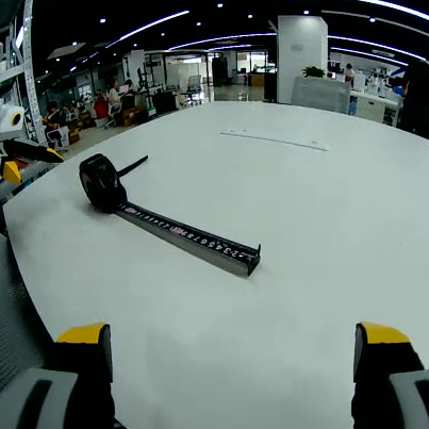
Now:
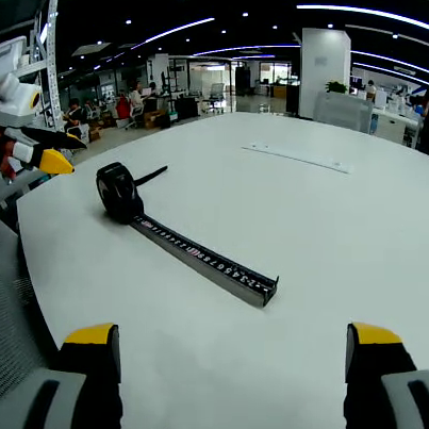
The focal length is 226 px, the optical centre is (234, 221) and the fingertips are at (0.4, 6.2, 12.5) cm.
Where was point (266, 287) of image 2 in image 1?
[249, 256]
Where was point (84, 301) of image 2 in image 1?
[76, 292]
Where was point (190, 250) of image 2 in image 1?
[173, 229]
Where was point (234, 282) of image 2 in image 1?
[218, 254]
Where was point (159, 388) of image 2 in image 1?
[152, 378]
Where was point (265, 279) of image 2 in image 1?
[248, 249]
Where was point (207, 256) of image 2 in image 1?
[190, 233]
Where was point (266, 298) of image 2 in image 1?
[250, 267]
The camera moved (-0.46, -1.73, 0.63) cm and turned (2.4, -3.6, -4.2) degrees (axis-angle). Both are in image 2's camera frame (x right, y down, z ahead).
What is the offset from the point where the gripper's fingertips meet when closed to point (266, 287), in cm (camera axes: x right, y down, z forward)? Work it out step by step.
Same point in image 1: (249, 256)
Lens distortion: too large to triangulate
Estimated depth ≈ 20.7 cm
Right of the camera ≈ 3.0 cm
Down from the camera ≈ 6.3 cm
From the fingertips = (right, down, depth) − fingertips = (3.0, 6.3, 20.7) − (0.4, 6.2, 12.5) = (2.6, 0.1, 8.2) cm
Between the fingers? no
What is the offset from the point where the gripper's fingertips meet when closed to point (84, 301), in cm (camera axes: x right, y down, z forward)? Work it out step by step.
Same point in image 1: (76, 292)
Lens distortion: too large to triangulate
Estimated depth ≈ 20.1 cm
Right of the camera ≈ -16.9 cm
Down from the camera ≈ 9.0 cm
From the fingertips = (right, down, depth) − fingertips = (-16.9, 9.0, 20.1) − (0.4, 6.2, 12.5) = (-17.3, 2.8, 7.6) cm
Between the fingers? no
